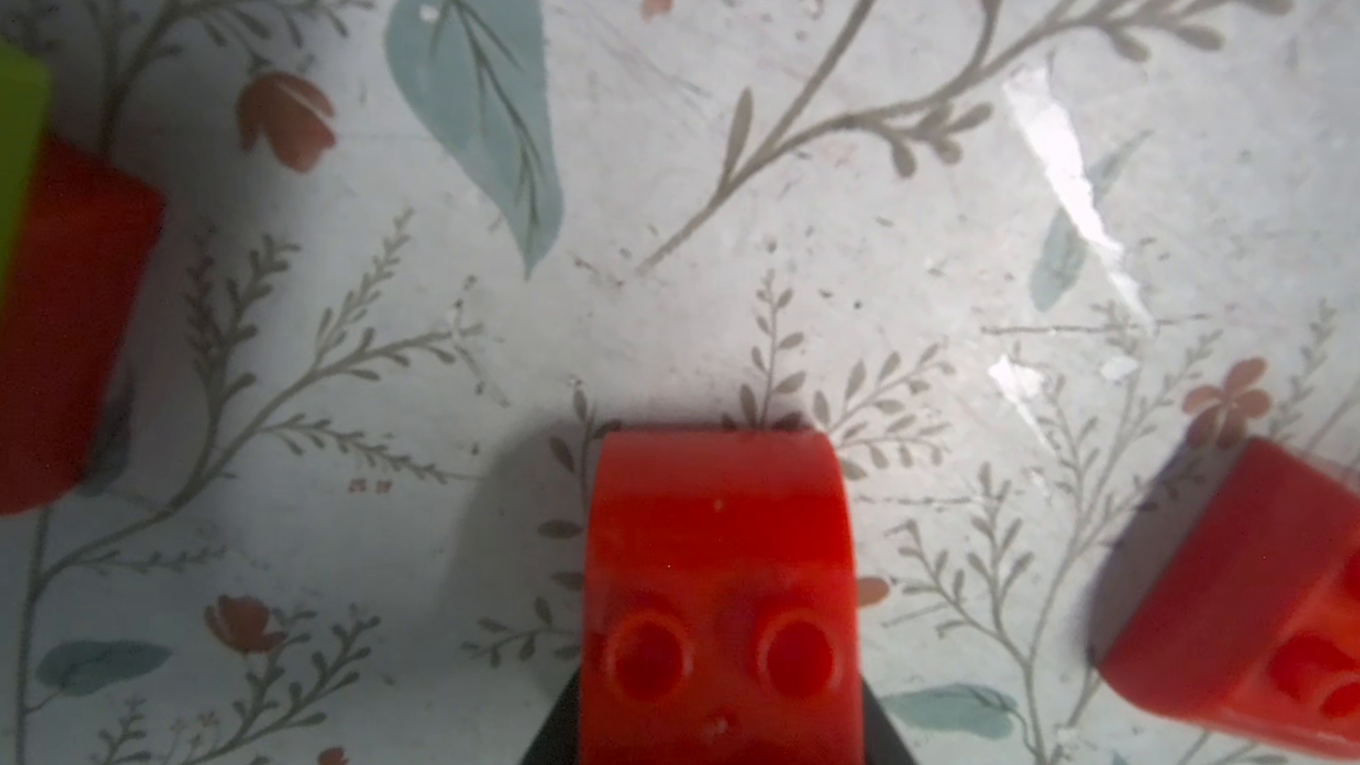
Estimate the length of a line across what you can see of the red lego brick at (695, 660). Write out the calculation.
True size ~ 3.1 cm
Edge pixels: (582, 660), (858, 660)
Apparent size = 858 - 582 = 276 px
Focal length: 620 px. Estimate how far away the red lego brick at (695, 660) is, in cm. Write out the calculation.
Depth = focal length * true size / apparent size = 620 * 3.1 / 276 = 7.0 cm
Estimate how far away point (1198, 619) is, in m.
0.097
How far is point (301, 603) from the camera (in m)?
0.101
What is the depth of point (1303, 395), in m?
0.095
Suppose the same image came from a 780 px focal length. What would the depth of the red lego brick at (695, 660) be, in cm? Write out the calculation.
Depth = focal length * true size / apparent size = 780 * 3.1 / 276 = 8.8 cm
